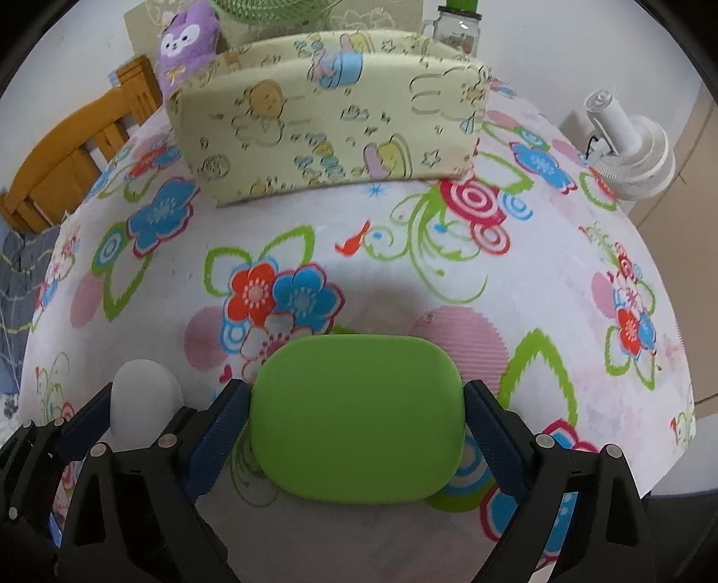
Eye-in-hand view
From the lens, the point at <207, 129> is about 11.9 centimeters away.
The 3D distance between the point at <207, 129> and the point at <446, 219> comes to 16.4 centimeters.
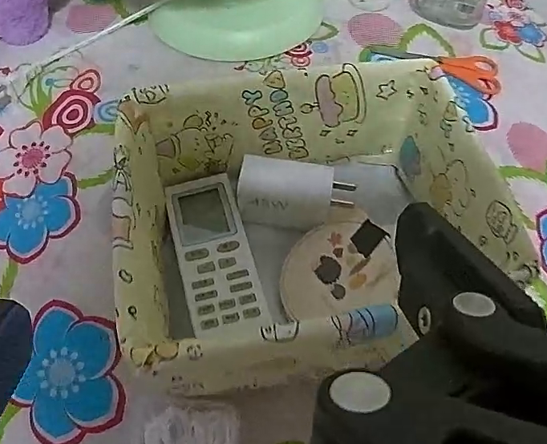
From the lens, the point at <36, 296> is about 30.0 centimeters away.
The 3D distance between the point at <42, 282> and the point at <194, 103> comes to 15.9 centimeters.
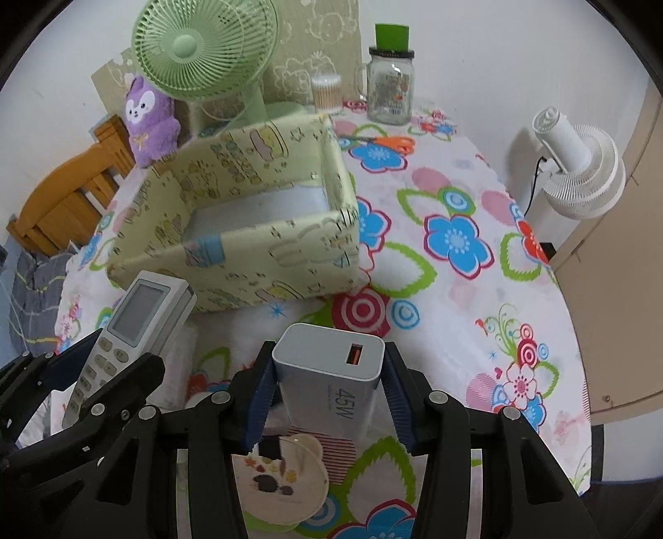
From the lens, the point at <382, 450> is about 16.0 centimeters away.
The 3D distance between the point at <545, 346> and the point at <349, 409> comes to 21.4 centimeters.
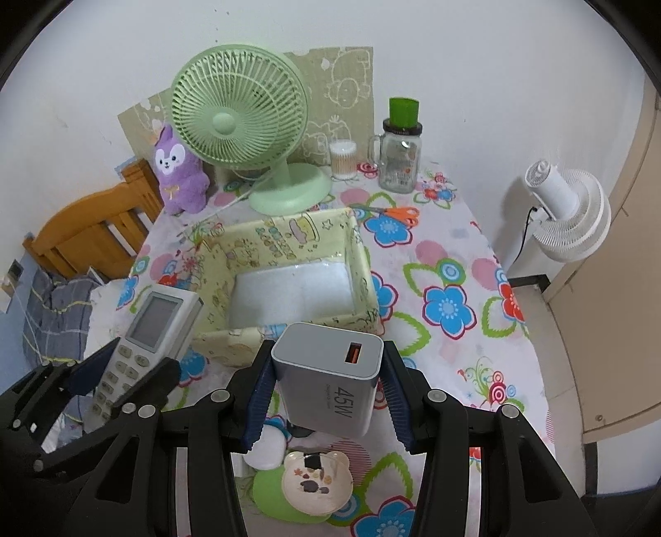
From the lens, the point at <433, 441> is about 6.1 centimeters away.
The 3D distance between the point at <234, 463> and the point at <433, 441> comes to 24.9 centimeters.
